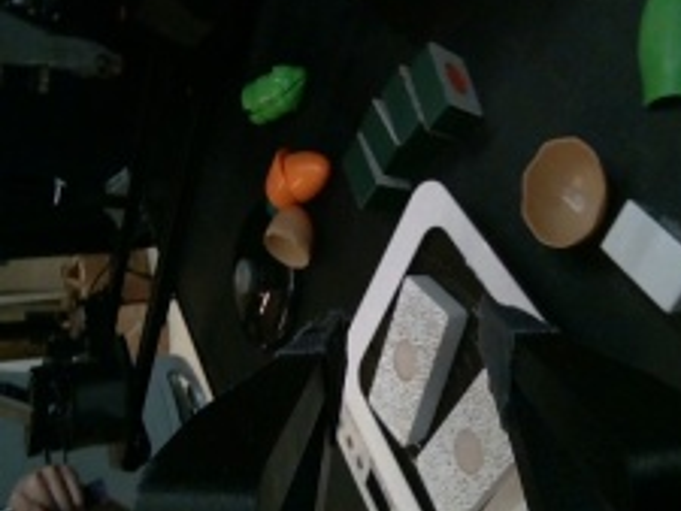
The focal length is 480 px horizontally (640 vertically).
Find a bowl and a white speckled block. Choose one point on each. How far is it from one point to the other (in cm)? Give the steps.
Bowl: at (564, 188), depth ~ 25.9 cm
White speckled block: at (425, 328), depth ~ 27.7 cm
Gap across the image ~ 9.5 cm
Depth gap = 27.7 - 25.9 = 1.8 cm
Total distance = sqrt(gap across the image**2 + depth gap**2) = sqrt(9.5**2 + 1.8**2) = 9.7 cm
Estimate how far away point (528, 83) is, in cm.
28.9
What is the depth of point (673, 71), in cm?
22.5
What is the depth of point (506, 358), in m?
0.121
